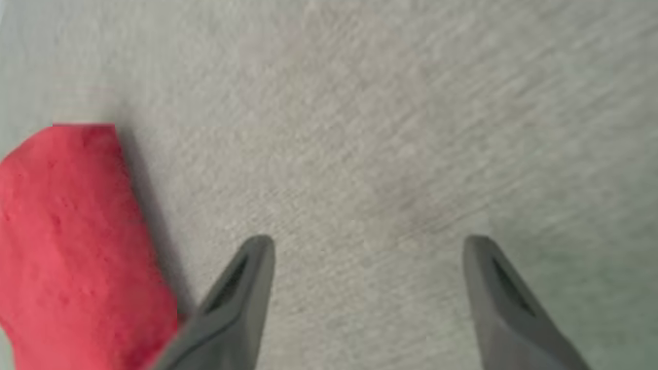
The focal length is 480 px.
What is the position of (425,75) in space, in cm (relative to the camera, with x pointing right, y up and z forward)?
(2.5, 2.8, 12.4)

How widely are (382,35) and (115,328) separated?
0.557ft

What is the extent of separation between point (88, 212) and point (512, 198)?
0.188 m

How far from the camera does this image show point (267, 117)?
0.169m

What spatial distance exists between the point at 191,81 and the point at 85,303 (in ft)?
0.351

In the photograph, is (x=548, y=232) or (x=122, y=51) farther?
(x=122, y=51)

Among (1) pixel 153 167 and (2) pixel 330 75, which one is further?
(1) pixel 153 167

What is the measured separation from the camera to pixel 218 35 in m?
0.186

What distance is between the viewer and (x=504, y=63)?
0.110 meters

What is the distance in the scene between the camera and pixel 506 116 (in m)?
0.110

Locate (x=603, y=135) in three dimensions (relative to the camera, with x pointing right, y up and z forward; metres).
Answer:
(0.057, 0.010, 0.096)

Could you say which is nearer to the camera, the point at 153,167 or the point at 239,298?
the point at 239,298

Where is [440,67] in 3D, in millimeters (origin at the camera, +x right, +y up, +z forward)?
(28, 29, 121)

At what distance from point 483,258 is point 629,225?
0.031 meters

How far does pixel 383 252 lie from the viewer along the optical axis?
13.9 centimetres

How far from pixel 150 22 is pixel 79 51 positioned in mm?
104

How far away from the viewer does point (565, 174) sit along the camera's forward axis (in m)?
0.102

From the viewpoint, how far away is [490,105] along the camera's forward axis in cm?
11.3

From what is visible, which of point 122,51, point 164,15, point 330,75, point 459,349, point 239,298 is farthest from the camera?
point 122,51

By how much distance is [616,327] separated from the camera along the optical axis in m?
0.098

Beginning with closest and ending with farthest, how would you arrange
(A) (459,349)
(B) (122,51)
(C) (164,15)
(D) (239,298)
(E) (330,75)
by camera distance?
(D) (239,298) → (A) (459,349) → (E) (330,75) → (C) (164,15) → (B) (122,51)

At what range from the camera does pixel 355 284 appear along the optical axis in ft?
0.485
